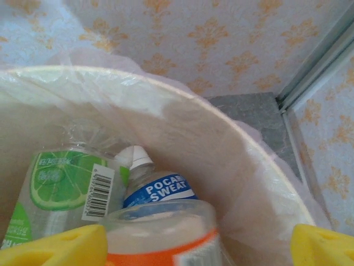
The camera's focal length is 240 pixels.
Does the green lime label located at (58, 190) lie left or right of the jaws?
To bring the tool in line with the green lime label located at (58, 190), nudge it left.

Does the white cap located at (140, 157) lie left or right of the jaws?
To bring the tool in line with the white cap located at (140, 157), nudge it left.

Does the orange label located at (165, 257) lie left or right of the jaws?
To bring the tool in line with the orange label located at (165, 257), nudge it left.

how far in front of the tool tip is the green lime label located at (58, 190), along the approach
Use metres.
The approach-axis offset between the TCP and the green lime label located at (58, 190) is 0.041 metres.

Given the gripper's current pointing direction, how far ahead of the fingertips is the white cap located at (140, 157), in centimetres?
The axial distance from the jaws to the white cap located at (140, 157) is 10.7 centimetres.

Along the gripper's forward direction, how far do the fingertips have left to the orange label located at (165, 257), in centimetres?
Depth-wise, along the approach, the orange label located at (165, 257) lies in front of the fingers by 1.4 centimetres.

